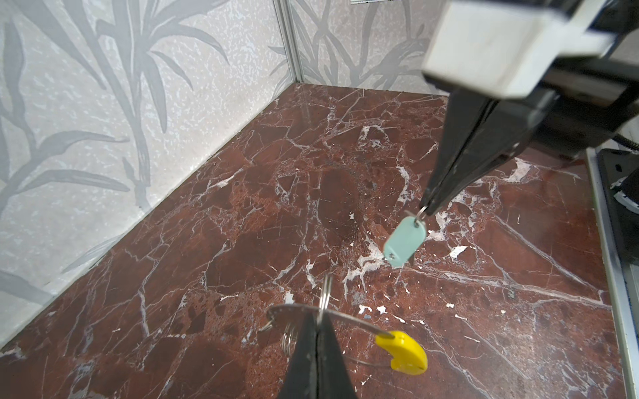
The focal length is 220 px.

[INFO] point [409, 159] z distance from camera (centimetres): 44
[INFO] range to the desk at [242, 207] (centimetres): 44
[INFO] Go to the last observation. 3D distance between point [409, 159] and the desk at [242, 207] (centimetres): 34
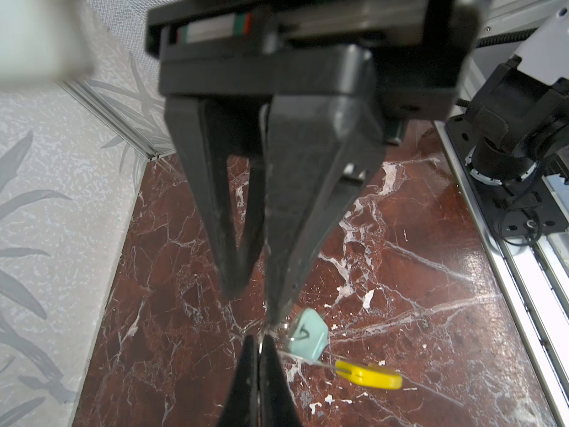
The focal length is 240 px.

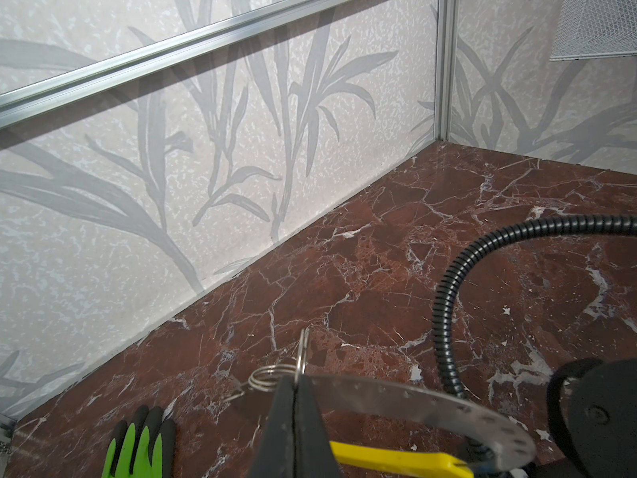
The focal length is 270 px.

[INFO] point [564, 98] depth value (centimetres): 63
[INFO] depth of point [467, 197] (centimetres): 60
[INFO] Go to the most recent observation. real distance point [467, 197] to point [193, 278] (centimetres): 61
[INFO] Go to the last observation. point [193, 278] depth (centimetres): 56
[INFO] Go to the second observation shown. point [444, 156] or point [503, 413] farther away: point [444, 156]
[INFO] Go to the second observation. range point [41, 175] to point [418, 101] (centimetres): 68
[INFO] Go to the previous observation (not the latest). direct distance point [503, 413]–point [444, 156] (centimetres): 31
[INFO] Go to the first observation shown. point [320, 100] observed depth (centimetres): 65
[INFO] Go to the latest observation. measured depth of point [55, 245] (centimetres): 39
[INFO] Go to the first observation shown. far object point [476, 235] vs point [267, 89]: point [267, 89]
